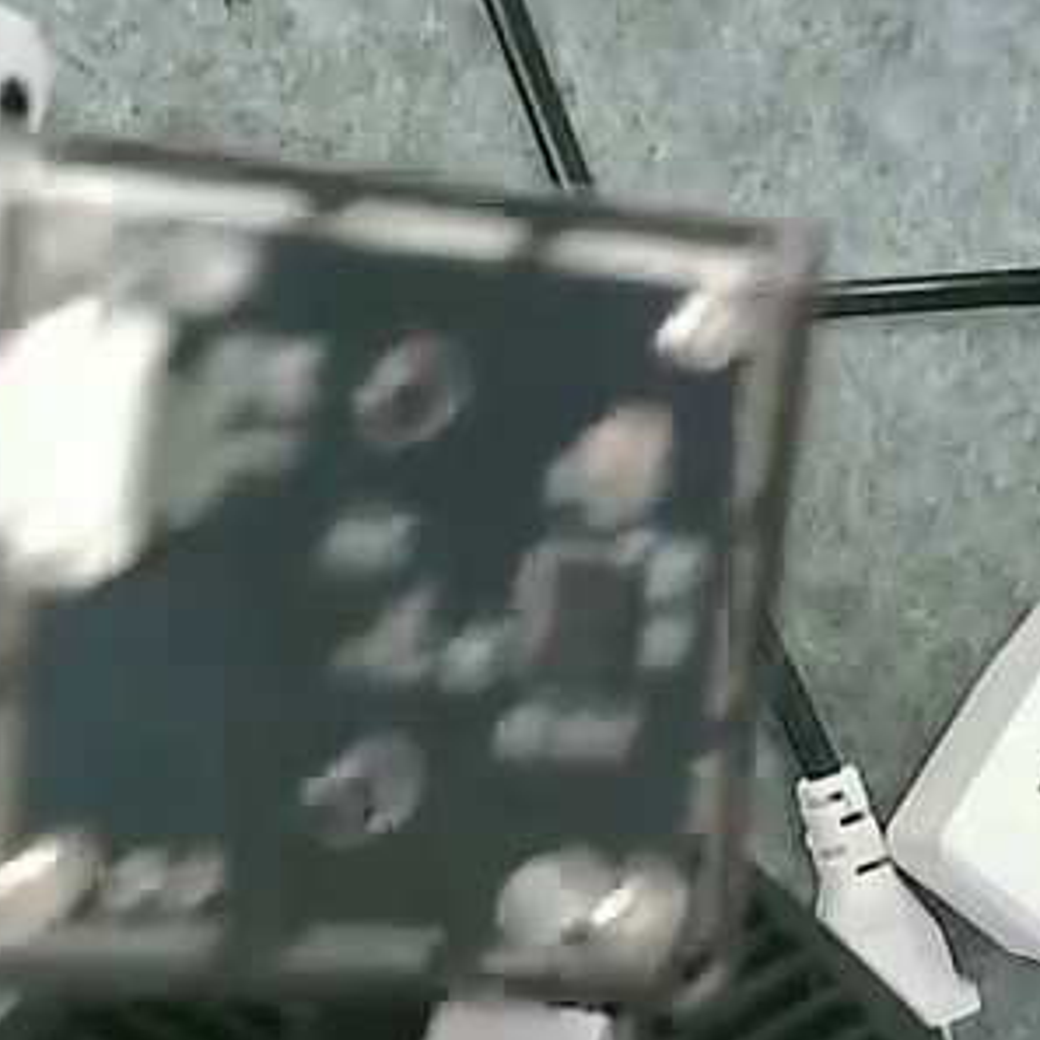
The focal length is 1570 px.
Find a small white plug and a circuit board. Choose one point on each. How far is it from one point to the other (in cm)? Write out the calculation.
Small white plug: at (866, 905), depth ≈ 22.6 cm
Circuit board: at (400, 726), depth ≈ 7.3 cm
Offset across the image ≈ 6.4 cm
Depth offset = 22.6 − 7.3 = 15.3 cm
Straight-line distance = √(offset across the image² + depth offset²) = √(6.4² + 15.3²) = 16.6 cm
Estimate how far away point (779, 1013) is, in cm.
10.0
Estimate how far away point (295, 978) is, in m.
0.074
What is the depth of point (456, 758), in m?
0.073
